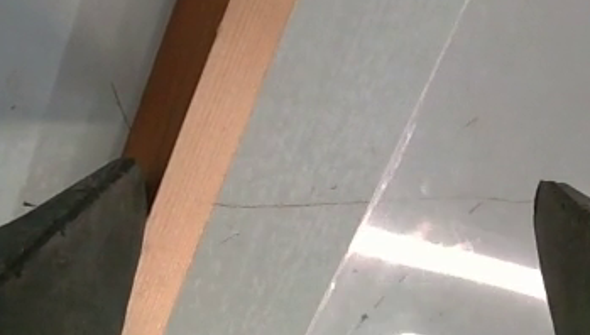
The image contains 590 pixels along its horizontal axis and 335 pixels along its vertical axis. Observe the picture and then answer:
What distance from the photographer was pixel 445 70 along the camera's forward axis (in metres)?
0.208

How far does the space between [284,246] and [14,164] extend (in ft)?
0.268

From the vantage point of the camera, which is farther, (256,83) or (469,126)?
(469,126)

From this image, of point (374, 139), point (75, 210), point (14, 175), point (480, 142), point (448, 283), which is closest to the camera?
point (75, 210)

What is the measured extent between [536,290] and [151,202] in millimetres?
202

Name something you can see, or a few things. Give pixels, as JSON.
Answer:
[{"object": "clear pane", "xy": [423, 293]}]

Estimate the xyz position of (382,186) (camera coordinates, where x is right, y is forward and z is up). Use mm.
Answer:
(27, 220, -6)

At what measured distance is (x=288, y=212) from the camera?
0.669ft

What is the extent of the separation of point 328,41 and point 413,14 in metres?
0.027

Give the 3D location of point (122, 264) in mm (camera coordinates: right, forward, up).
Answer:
(-32, 139, -18)

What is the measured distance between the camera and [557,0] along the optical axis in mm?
218

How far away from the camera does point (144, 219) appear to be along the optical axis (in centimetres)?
15.5

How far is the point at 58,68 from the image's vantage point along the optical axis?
14.8 centimetres

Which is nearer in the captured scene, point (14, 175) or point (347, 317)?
point (14, 175)

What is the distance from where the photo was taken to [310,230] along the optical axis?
213 millimetres

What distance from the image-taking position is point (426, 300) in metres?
0.264

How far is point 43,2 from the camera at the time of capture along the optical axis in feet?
0.458

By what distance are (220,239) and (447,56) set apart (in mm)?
82
